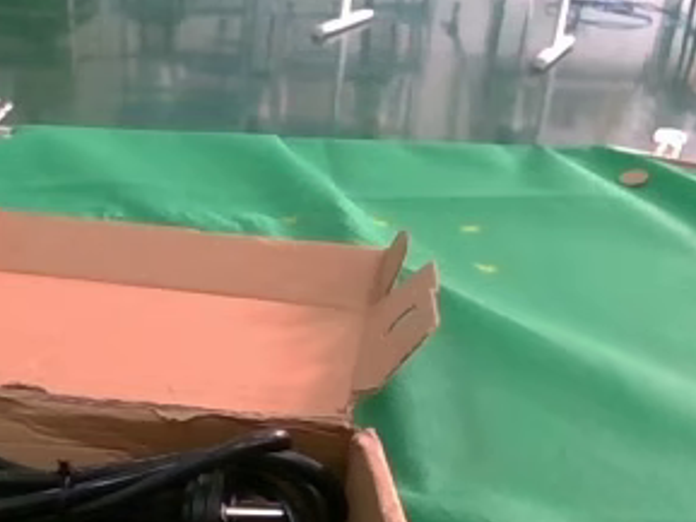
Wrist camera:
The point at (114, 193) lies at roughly 2.0 ft from the camera.
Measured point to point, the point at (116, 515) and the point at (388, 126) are 7.8 ft apart.
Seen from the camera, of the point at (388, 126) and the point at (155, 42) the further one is the point at (155, 42).
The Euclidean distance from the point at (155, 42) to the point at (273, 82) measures 1.7 ft.
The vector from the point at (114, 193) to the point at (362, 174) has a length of 0.6 ft.
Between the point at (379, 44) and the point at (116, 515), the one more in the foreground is the point at (116, 515).
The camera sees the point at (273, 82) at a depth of 9.5 ft.
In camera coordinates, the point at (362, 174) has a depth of 2.2 ft.
